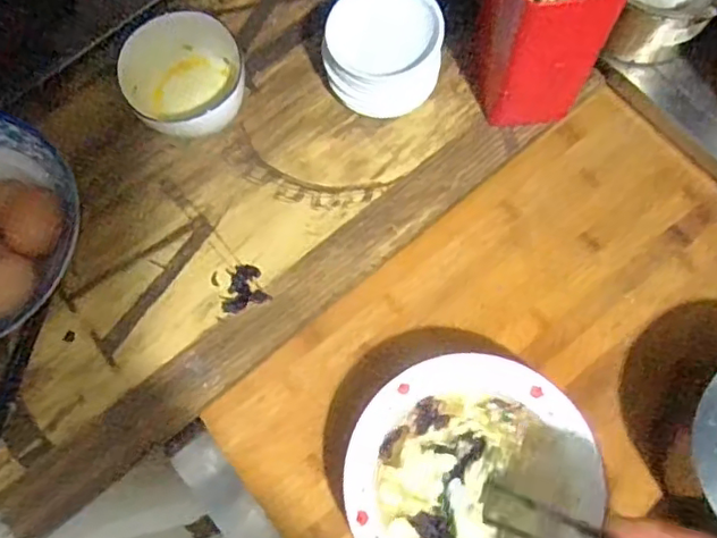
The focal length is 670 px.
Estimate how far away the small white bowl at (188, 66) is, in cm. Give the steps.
Opposite edges: (116, 72), (245, 72)
Actual size ≈ 11.0 cm
Size in the image = 245 - 116 = 129 px
Distance = focal length × actual size / size in the image = 670 × 11.0 / 129 = 57.1 cm
